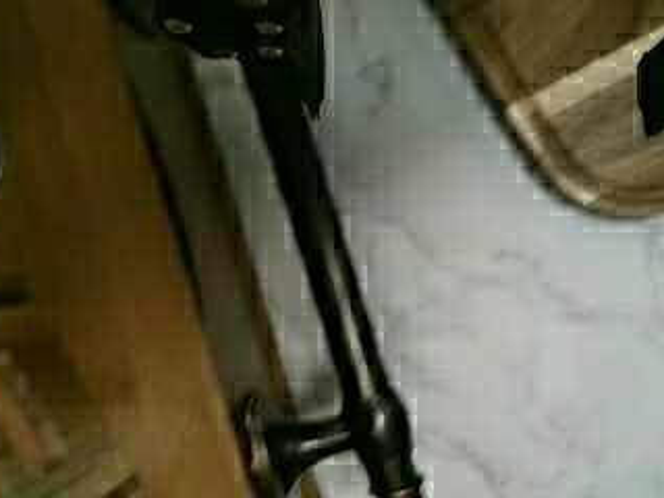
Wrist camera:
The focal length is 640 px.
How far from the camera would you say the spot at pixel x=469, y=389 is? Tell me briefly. Approximately 0.344m.
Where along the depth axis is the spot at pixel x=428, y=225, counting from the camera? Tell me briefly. Around 0.348m.
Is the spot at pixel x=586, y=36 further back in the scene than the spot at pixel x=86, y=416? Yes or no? Yes
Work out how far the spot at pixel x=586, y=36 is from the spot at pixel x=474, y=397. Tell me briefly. Looks like 0.199m.
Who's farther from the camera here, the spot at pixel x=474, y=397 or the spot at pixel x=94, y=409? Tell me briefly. Looks like the spot at pixel x=474, y=397.
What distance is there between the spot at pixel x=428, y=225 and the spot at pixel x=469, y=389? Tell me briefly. About 0.091m.
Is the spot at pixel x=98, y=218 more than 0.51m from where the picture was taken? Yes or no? No
